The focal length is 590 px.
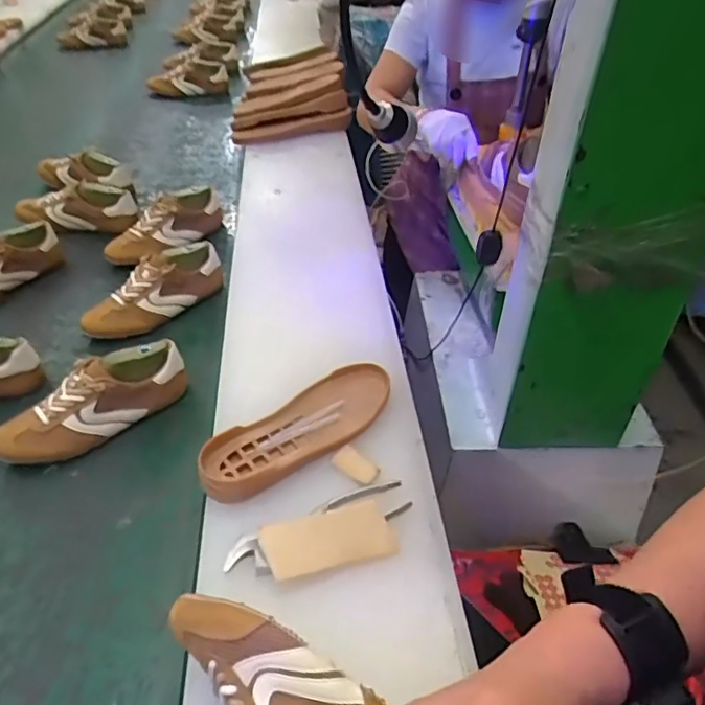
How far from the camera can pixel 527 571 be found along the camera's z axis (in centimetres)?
82.8

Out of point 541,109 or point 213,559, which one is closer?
point 213,559

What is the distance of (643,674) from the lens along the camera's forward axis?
28.3 cm

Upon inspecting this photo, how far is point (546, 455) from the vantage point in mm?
836

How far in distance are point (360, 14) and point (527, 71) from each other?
0.779 metres

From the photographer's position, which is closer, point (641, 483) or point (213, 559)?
point (213, 559)

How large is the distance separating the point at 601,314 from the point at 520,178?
1.039ft

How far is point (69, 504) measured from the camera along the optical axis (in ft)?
2.243

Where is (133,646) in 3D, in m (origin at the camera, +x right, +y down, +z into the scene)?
(-0.207, 0.278, 0.556)

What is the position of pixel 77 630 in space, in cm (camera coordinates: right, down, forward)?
(-26.6, 26.9, 57.1)

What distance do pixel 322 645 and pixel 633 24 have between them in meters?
0.582

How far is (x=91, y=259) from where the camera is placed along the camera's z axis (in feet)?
3.568

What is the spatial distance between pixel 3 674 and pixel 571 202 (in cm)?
69.4

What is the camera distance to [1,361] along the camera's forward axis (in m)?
0.784

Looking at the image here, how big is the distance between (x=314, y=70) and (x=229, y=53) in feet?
2.136

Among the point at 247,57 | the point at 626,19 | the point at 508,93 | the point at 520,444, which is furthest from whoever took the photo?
the point at 247,57

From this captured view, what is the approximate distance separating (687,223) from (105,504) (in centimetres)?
70.0

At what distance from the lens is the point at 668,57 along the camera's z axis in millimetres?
482

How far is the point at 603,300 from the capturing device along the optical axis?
640mm

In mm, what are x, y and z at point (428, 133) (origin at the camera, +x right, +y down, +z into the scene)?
(132, -382, 1028)

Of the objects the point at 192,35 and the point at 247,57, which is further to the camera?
the point at 192,35

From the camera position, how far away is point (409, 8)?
1186 mm

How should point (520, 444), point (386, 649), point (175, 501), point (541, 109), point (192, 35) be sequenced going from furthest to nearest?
point (192, 35) > point (541, 109) > point (520, 444) > point (175, 501) > point (386, 649)
